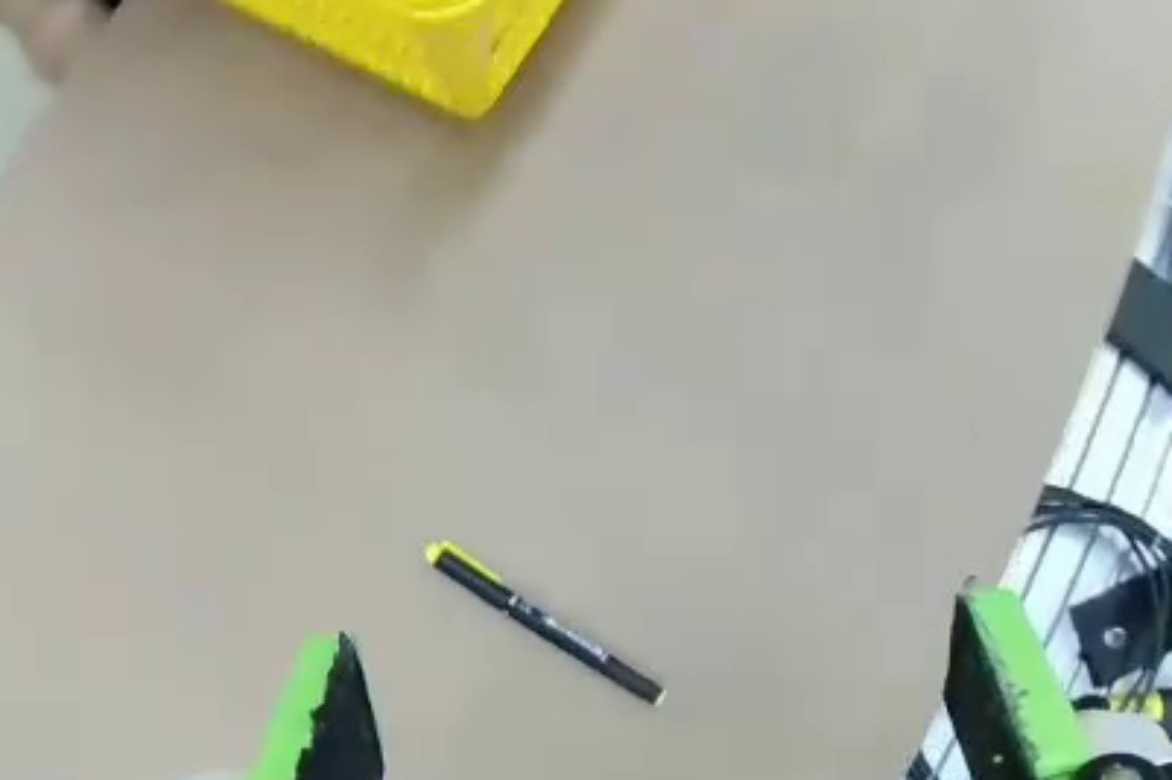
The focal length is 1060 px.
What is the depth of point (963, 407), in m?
0.526
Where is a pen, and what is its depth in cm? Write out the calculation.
Position in the image: (542, 623)
Edge pixels: (428, 546), (659, 700)
Apparent size = sqrt((659 - 428)^2 + (700 - 546)^2) = 278 px
Real size: about 13.4 cm
Distance from the camera = focal length * real size / apparent size = 1060 * 13.4 / 278 = 51.1 cm
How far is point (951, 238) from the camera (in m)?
0.549
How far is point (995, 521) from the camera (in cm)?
51.1
